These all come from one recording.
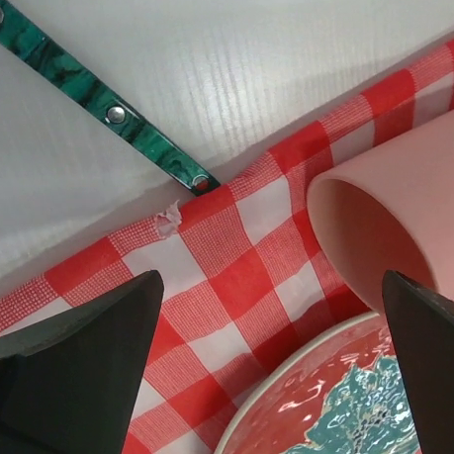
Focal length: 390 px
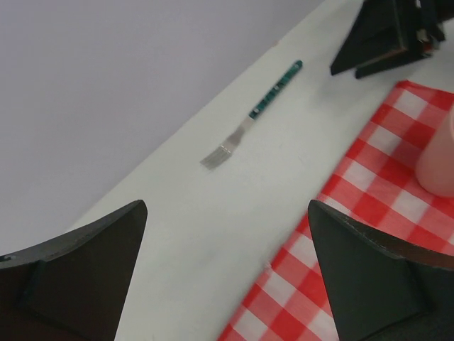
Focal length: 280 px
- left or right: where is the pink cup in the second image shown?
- right
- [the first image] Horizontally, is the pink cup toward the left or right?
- right
